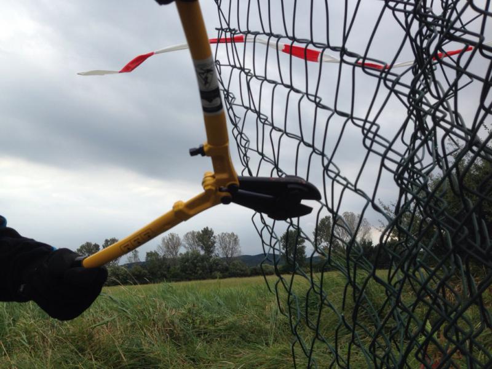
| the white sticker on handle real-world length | 74 mm. |
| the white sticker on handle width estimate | 27 mm. |
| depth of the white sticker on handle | 961 mm. |
